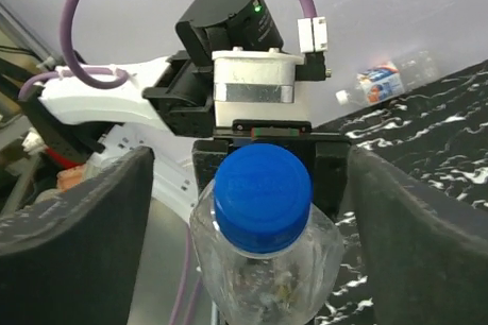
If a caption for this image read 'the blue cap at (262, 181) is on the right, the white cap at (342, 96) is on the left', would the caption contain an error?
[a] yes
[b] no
a

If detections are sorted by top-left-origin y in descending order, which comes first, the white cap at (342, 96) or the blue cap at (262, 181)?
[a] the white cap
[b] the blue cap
b

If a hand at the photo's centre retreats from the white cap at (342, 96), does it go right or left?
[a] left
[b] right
a

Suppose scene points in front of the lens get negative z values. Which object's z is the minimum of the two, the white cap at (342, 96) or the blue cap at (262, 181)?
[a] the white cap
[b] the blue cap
a

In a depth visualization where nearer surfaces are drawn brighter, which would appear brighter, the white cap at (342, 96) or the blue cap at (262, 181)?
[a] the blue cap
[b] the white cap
a

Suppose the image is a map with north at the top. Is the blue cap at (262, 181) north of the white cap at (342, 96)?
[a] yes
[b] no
b

